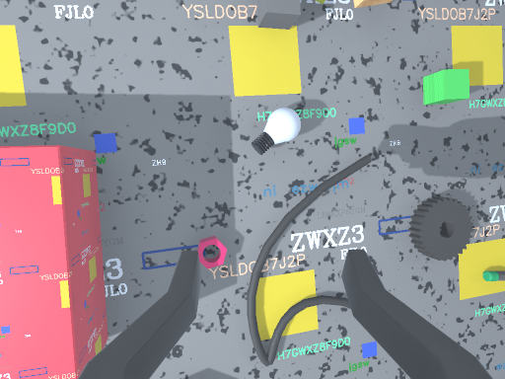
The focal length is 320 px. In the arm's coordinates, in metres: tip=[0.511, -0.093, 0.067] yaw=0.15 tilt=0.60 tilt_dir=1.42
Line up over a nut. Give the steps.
Nut: at (215, 260)
Spot straight below the gripper: (232, 220)
Offset right in the picture ≈ -0.014 m
Offset up in the picture ≈ -0.026 m
Picture right, in the arm's axes = (cos(yaw), sin(yaw)) = (cos(0.15), sin(0.15)) = (0.989, 0.149)
Picture up, in the arm's axes = (-sin(yaw), cos(yaw)) = (-0.149, 0.989)
Move = offset right * picture right + offset up * picture up = -0.014 * (0.989, 0.149) + (-0.026) * (-0.149, 0.989) = (-0.010, -0.028) m
Goal = tip + move = (0.511, -0.093) + (-0.010, -0.028) = (0.501, -0.121) m
Distance to move = sqrt((-0.010)^2 + (-0.028)^2) = 0.030 m
Lined up to begin with (within 0.02 m)? 0.030 >= 0.02, so no
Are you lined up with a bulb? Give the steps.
Bulb: at (278, 129)
Spot straight below the gripper: (232, 220)
Offset right in the picture ≈ 0.029 m
Offset up in the picture ≈ 0.064 m
Picture right, in the arm's axes = (cos(yaw), sin(yaw)) = (cos(0.15), sin(0.15)) = (0.989, 0.149)
Picture up, in the arm's axes = (-sin(yaw), cos(yaw)) = (-0.149, 0.989)
Move = offset right * picture right + offset up * picture up = 0.029 * (0.989, 0.149) + 0.064 * (-0.149, 0.989) = (0.019, 0.068) m
Goal = tip + move = (0.511, -0.093) + (0.019, 0.068) = (0.530, -0.025) m
Distance to move = sqrt(0.019^2 + 0.068^2) = 0.071 m
Lined up (within 0.02 m)? 0.071 >= 0.02, so no
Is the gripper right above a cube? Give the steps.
Cube: at (278, 13)
Spot straight below the gripper: (232, 220)
Offset right in the picture ≈ 0.028 m
Offset up in the picture ≈ 0.139 m
Picture right, in the arm's axes = (cos(yaw), sin(yaw)) = (cos(0.15), sin(0.15)) = (0.989, 0.149)
Picture up, in the arm's axes = (-sin(yaw), cos(yaw)) = (-0.149, 0.989)
Move = offset right * picture right + offset up * picture up = 0.028 * (0.989, 0.149) + 0.139 * (-0.149, 0.989) = (0.007, 0.142) m
Goal = tip + move = (0.511, -0.093) + (0.007, 0.142) = (0.518, 0.049) m
Distance to move = sqrt(0.007^2 + 0.142^2) = 0.142 m
Lined up (within 0.02 m)? 0.142 >= 0.02, so no
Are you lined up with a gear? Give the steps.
Gear: at (450, 230)
Spot straight below the gripper: (232, 220)
Offset right in the picture ≈ 0.180 m
Offset up in the picture ≈ -0.014 m
Picture right, in the arm's axes = (cos(yaw), sin(yaw)) = (cos(0.15), sin(0.15)) = (0.989, 0.149)
Picture up, in the arm's axes = (-sin(yaw), cos(yaw)) = (-0.149, 0.989)
Move = offset right * picture right + offset up * picture up = 0.180 * (0.989, 0.149) + (-0.014) * (-0.149, 0.989) = (0.180, 0.013) m
Goal = tip + move = (0.511, -0.093) + (0.180, 0.013) = (0.691, -0.080) m
Distance to move = sqrt(0.180^2 + 0.013^2) = 0.180 m
Lined up (within 0.02 m)? 0.180 >= 0.02, so no
